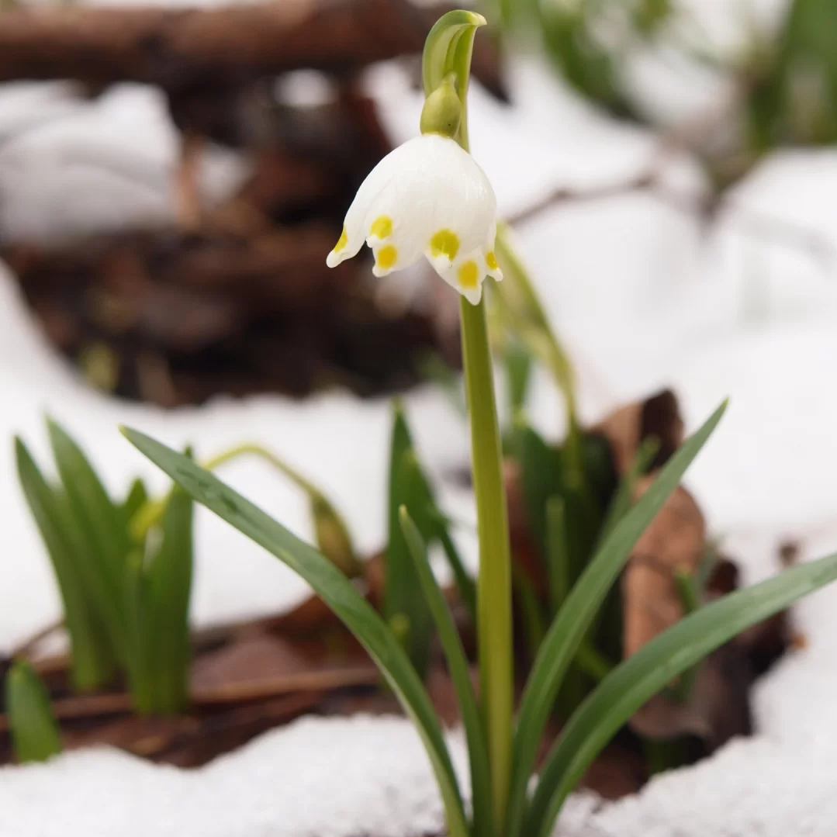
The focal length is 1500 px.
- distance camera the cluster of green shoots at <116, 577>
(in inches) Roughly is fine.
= 14
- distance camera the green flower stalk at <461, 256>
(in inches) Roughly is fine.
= 9
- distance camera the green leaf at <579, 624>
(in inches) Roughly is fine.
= 11
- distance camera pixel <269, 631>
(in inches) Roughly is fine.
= 16
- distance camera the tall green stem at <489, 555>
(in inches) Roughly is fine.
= 11
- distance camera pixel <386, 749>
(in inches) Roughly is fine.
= 13
